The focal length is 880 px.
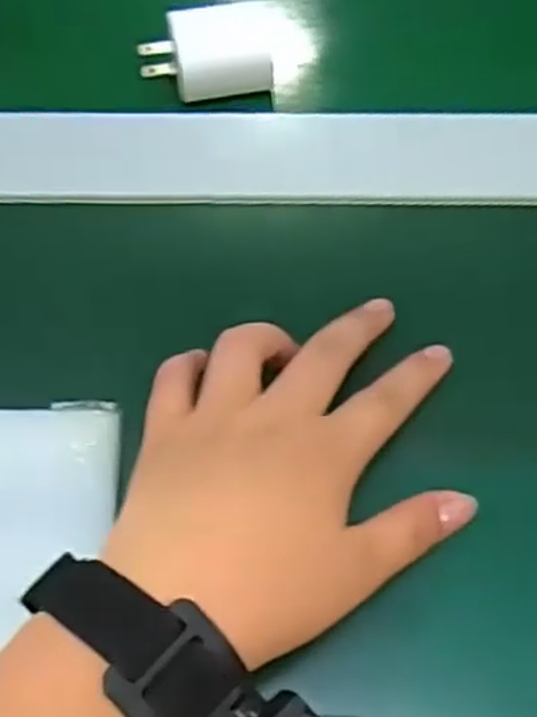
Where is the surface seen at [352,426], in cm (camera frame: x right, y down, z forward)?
(3.0, 2.5, 32.0)

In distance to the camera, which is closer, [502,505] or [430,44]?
[502,505]

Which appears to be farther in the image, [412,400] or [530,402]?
[530,402]

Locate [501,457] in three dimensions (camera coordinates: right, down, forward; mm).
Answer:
(116, 50, 438)

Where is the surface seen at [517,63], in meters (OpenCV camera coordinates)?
(0.153, -0.180, 0.558)

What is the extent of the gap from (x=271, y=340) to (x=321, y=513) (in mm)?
72

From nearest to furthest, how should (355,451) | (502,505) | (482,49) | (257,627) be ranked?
1. (257,627)
2. (355,451)
3. (502,505)
4. (482,49)

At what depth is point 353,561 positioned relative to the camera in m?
0.290

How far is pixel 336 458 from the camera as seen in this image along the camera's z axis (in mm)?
310

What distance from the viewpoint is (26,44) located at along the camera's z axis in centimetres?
65.4

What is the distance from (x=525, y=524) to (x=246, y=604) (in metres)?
0.204

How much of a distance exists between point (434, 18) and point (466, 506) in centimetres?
36.4

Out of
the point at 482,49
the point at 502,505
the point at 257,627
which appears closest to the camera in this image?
the point at 257,627

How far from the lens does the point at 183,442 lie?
308 mm

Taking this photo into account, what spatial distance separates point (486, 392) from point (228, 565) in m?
0.208

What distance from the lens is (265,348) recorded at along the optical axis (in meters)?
0.329

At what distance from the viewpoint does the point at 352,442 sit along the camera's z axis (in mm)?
316

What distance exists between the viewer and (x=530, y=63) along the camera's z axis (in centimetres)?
55.5

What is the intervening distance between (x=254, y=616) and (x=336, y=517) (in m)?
0.045

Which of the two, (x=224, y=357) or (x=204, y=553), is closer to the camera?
(x=204, y=553)

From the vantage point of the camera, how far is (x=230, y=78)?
44.5 cm

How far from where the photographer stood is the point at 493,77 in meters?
0.565

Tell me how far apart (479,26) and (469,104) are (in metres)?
0.045
